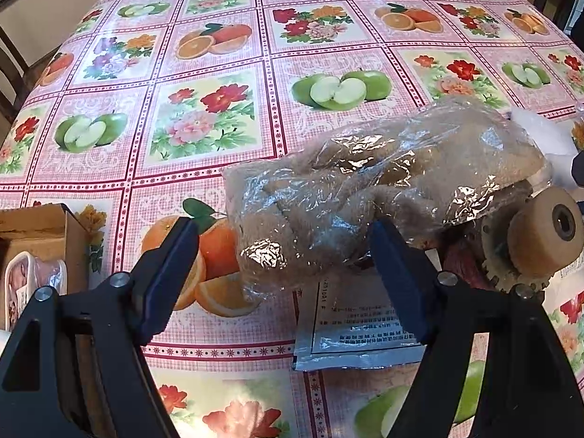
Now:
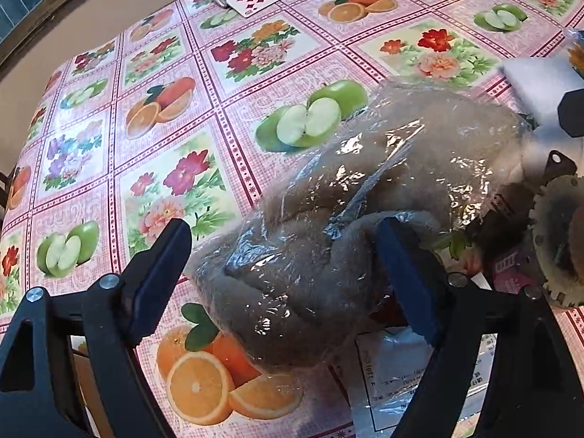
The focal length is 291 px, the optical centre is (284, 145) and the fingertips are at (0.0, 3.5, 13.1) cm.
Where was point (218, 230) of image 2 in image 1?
[238, 147]
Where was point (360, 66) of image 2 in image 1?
[393, 65]
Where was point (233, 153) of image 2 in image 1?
[269, 95]
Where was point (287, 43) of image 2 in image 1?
[340, 27]
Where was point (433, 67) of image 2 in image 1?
[452, 88]
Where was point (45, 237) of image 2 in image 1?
[70, 116]
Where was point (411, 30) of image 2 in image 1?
[445, 54]
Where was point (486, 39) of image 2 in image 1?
[506, 85]
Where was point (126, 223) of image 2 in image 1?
[156, 123]
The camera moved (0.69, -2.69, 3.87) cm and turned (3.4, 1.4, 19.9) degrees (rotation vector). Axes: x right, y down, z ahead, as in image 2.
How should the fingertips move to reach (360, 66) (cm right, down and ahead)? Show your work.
In image 1: (393, 65)
Lens distortion: too large to triangulate
Depth ≈ 23.3 cm
Right of the camera ≈ 6.4 cm
Down from the camera ≈ -6.7 cm
Offset = (right, down, depth) - fingertips = (6.4, -6.7, 23.3) - (0.0, 3.5, 13.1) = (6.4, -10.2, 10.2) cm
Would the fingertips close on that exact spot? no
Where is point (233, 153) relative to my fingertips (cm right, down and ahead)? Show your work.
In image 1: (269, 95)
Lens distortion: small
Corrected for the turn = (269, 95) rotated by (-3.4, -1.4, -19.9) degrees = (249, 121)
Shift in y = 121 - 153 = -32 px
Pixels from centre = 121 - 145 = -24 px
Depth = (focal length · move down - pixels from centre · move ahead) / shift = (291 · (-2.69) - (-24) · 3.87) / (-32) = (-782.79 - (-92.88)) / (-32) = -689.91 / (-32) = 21.6 cm
Right of the camera = (x - centre x) · depth / focal length = (233 - 284) · 21.6 / 291 = -3.8 cm
Down from the camera = (y - centre y) · depth / focal length = (153 - 145) · 21.6 / 291 = 0.6 cm
Offset = (right, down, depth) - fingertips = (-3.8, 0.6, 21.6) - (0.0, 3.5, 13.1) = (-3.8, -2.9, 8.5) cm
Would the fingertips close on that exact spot? no
